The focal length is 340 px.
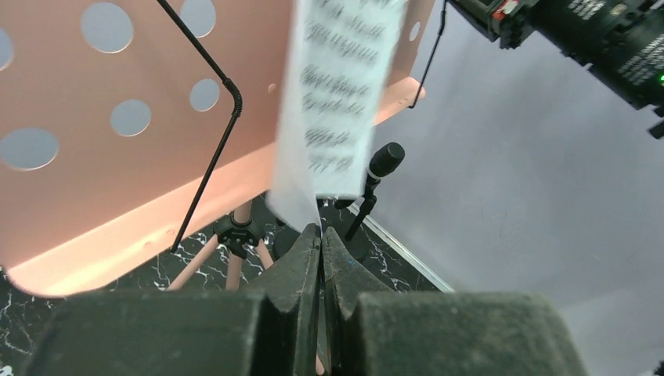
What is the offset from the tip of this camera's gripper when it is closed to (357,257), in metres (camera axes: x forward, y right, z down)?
(0.596, 0.072, 0.127)

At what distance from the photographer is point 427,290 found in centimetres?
75.1

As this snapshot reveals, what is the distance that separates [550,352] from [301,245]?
0.09m

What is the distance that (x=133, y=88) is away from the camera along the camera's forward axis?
158mm

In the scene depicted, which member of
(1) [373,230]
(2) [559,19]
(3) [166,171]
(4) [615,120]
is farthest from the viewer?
(1) [373,230]

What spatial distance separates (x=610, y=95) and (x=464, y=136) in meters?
0.22

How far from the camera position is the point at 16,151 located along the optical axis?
0.14 meters

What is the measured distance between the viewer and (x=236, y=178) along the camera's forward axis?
234 mm

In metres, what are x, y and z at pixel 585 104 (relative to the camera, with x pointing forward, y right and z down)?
(0.501, 0.389, -0.130)

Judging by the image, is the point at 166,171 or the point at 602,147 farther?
the point at 602,147

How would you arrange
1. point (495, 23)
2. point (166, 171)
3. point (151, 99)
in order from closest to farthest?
point (151, 99) < point (166, 171) < point (495, 23)

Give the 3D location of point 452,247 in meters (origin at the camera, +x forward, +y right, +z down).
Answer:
(0.767, 0.289, 0.128)

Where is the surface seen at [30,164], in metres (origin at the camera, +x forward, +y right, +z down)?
(0.143, -0.126, -0.011)

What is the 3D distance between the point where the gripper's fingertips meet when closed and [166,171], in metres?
0.11

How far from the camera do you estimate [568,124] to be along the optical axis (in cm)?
52.5

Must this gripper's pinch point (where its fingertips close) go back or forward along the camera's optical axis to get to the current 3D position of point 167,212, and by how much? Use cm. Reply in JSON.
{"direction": "forward", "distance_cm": 5.3}

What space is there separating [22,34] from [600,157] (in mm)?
661

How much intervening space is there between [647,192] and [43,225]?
2.286 ft

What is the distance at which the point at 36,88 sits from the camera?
13.0 cm

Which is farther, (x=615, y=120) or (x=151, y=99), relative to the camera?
(x=615, y=120)

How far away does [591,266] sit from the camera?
587mm

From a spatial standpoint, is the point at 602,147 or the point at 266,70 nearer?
the point at 266,70

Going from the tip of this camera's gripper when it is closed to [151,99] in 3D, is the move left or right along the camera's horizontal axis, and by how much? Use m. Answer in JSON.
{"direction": "left", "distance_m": 0.085}

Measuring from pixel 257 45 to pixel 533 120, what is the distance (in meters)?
0.53

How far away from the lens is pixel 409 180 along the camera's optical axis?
775mm

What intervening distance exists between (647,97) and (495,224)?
473mm

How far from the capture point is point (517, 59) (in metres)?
0.54
